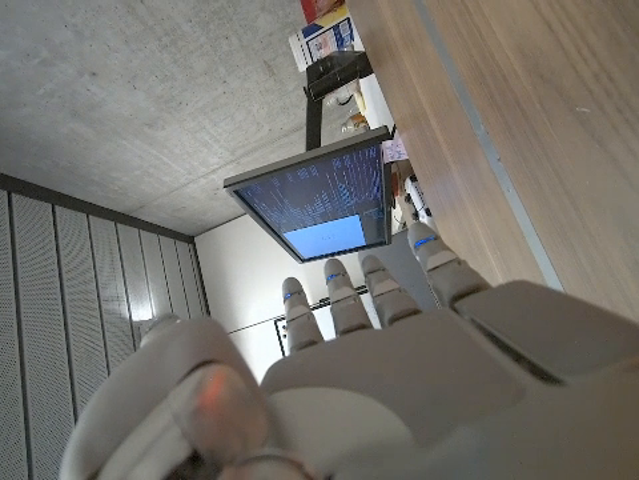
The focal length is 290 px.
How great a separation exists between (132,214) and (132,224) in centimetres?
6.7

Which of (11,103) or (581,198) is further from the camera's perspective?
(11,103)

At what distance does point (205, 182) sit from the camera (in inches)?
72.94

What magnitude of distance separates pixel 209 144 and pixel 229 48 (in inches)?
21.03

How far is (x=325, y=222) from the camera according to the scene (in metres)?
0.903

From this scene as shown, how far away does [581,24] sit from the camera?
0.554 feet

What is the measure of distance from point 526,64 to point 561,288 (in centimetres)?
15.2

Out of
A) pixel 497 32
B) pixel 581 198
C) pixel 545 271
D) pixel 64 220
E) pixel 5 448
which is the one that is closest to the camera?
pixel 581 198

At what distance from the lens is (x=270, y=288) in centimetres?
235.5

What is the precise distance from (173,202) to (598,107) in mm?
2101

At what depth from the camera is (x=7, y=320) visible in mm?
1016

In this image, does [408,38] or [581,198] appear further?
[408,38]

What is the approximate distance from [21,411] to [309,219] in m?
1.303

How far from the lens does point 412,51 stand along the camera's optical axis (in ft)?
1.271

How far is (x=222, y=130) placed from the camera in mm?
1493

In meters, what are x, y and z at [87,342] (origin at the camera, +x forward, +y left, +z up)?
(1.306, 1.164, -0.468)

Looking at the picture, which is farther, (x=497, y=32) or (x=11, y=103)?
(x=11, y=103)

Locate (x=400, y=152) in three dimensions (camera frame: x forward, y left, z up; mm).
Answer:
(645, -159, 163)

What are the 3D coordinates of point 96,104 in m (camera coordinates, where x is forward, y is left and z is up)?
(1.094, 0.899, 0.501)

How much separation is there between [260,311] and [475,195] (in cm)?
217.3

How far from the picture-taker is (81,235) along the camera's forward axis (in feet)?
4.838

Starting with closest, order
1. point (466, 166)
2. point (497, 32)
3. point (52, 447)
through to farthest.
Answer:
point (497, 32), point (466, 166), point (52, 447)

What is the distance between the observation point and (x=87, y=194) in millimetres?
1505
